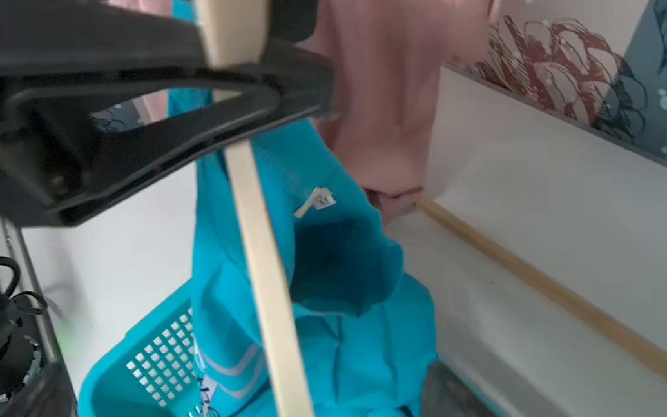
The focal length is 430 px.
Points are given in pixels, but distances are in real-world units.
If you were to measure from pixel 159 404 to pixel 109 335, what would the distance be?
4.92 inches

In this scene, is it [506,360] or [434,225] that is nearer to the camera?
[506,360]

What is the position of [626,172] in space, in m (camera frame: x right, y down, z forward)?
(0.350, -0.050, 0.625)

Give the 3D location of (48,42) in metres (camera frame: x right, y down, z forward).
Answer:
(-0.047, -0.025, 0.061)

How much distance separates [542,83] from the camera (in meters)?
0.716

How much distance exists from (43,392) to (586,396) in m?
0.506

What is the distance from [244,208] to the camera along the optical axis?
10.6cm

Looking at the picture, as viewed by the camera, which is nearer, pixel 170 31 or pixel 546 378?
pixel 170 31

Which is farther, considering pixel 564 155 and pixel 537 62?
pixel 537 62

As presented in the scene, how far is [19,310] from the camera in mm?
524

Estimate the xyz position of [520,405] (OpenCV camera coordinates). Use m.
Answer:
(0.164, 0.164, 0.484)

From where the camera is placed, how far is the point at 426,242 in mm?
585

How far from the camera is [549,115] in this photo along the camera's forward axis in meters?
0.688

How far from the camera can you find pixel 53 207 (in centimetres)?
9.6

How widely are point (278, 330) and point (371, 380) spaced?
251mm

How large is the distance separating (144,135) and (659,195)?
65.1cm

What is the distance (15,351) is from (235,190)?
525mm

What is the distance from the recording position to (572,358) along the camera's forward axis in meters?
0.506

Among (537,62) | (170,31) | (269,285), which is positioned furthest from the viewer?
(537,62)

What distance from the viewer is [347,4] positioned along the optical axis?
43.3 centimetres

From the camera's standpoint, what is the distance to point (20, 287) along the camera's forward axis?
1.875 ft

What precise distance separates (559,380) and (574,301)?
80mm

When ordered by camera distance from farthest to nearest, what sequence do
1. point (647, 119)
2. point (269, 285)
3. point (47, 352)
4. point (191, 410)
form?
point (647, 119) → point (47, 352) → point (191, 410) → point (269, 285)
